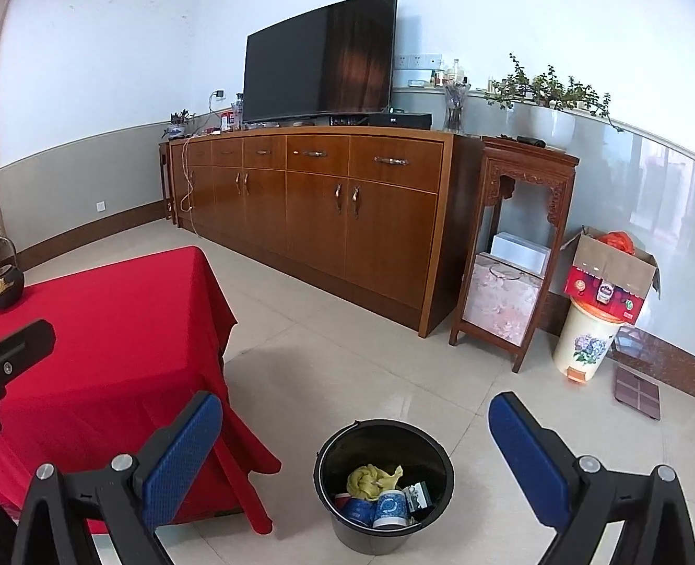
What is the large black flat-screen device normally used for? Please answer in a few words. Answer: Watching television programmes and videos
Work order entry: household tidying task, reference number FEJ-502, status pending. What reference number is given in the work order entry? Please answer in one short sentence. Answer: The reference number is FEJ-502.
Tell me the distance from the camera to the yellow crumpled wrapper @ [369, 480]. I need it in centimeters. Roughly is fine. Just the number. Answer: 59
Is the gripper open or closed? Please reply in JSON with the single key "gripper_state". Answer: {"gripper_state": "open"}
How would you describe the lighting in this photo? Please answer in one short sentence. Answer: The room is brightly and fairly evenly lit.
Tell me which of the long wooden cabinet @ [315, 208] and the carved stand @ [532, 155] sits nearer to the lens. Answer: carved stand
